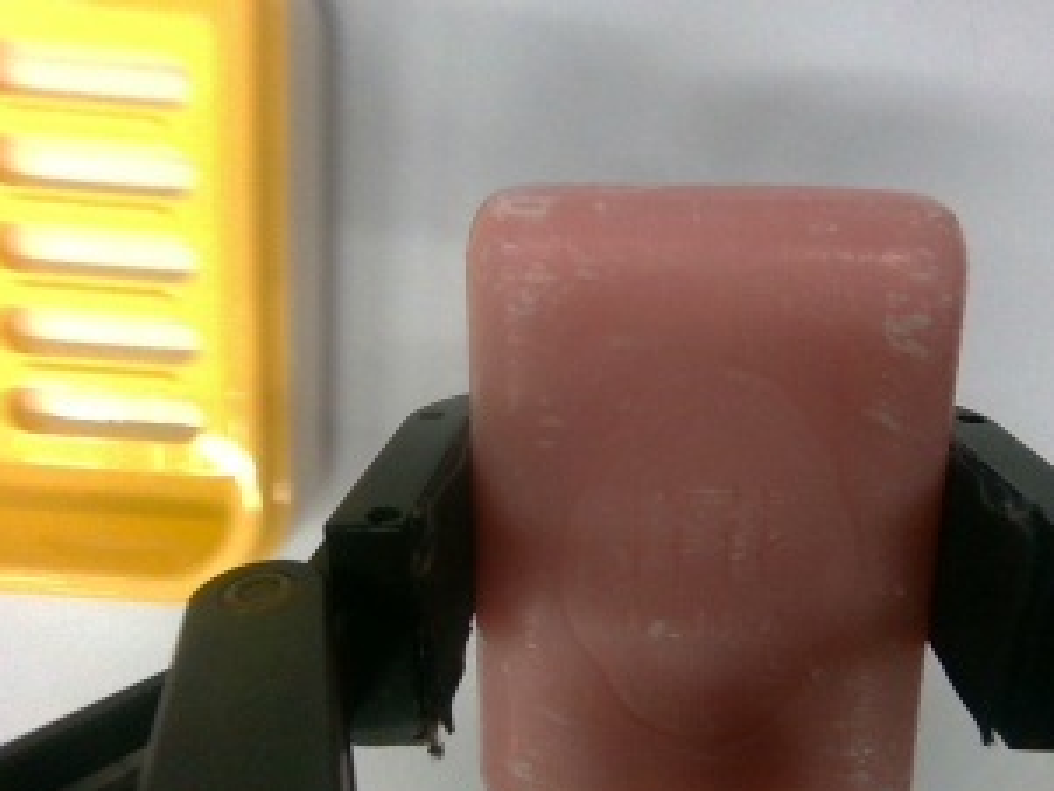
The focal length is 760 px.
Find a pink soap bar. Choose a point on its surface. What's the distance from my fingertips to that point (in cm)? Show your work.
Where the fingertips would meet: pixel (675, 463), depth: about 11.2 cm
Pink soap bar: pixel (712, 526), depth: about 7.1 cm
Ahead = object depth - fingertip depth = 7.1 - 11.2 = -4.1 cm
Right of the fingertips: about 0.0 cm
Down from the fingertips: about 0.4 cm
Distance = sqrt(ahead^2 + right^2 + down^2) = sqrt((-4.1)^2 + 0.0^2 + 0.4^2) = 4.1 cm
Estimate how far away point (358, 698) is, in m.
0.068
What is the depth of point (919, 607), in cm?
7.6
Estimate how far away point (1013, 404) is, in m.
0.181
